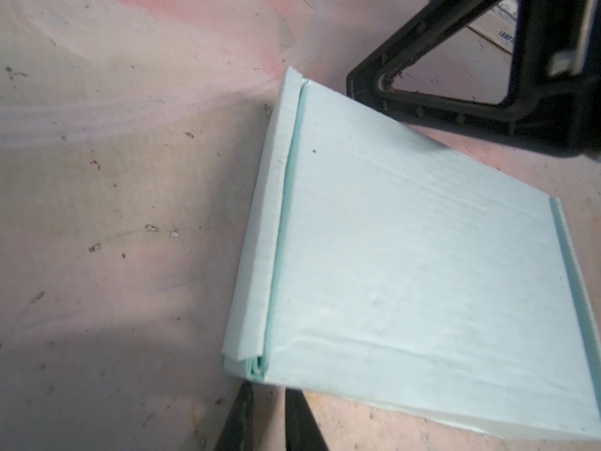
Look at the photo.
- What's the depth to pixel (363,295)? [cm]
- 10cm.
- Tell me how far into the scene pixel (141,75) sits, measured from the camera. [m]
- 0.12m.
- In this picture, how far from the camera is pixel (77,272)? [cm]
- 8cm.
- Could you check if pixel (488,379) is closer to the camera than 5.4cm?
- No.
